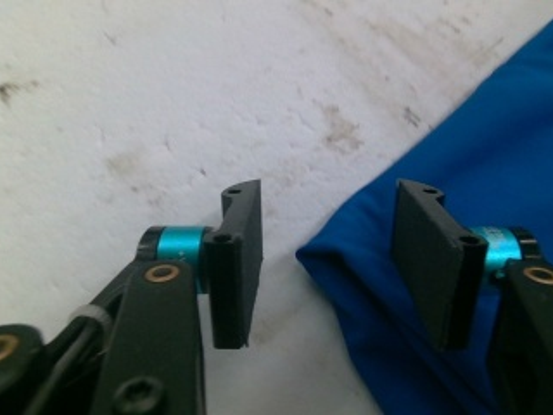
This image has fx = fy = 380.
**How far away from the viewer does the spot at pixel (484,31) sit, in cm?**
17.9 cm.

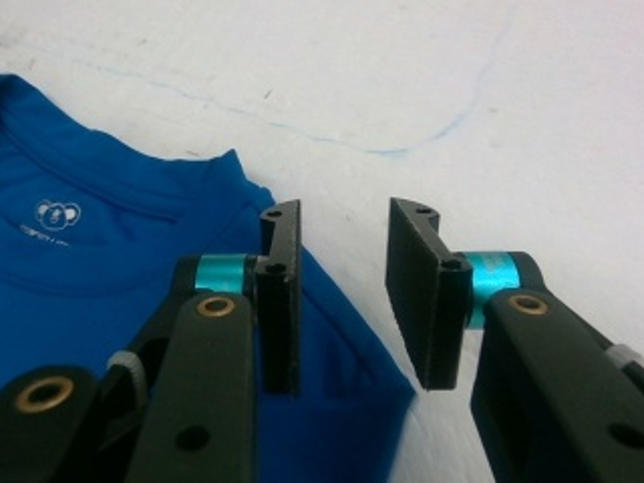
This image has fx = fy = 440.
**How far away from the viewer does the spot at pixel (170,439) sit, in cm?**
4.7 cm.

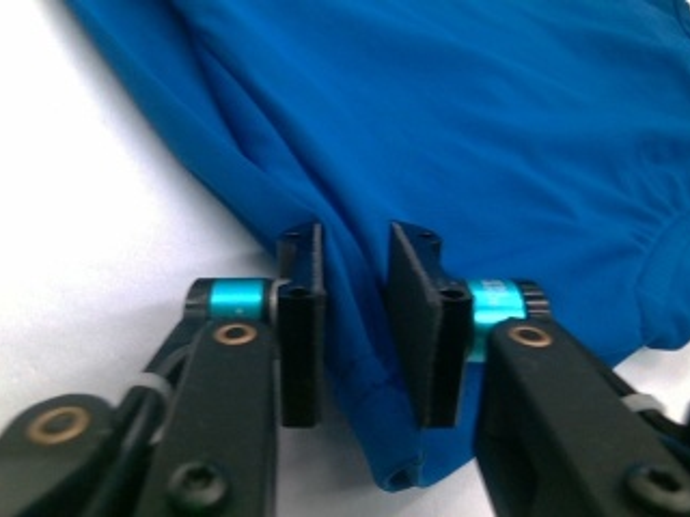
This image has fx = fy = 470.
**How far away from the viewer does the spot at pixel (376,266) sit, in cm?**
13.6 cm.

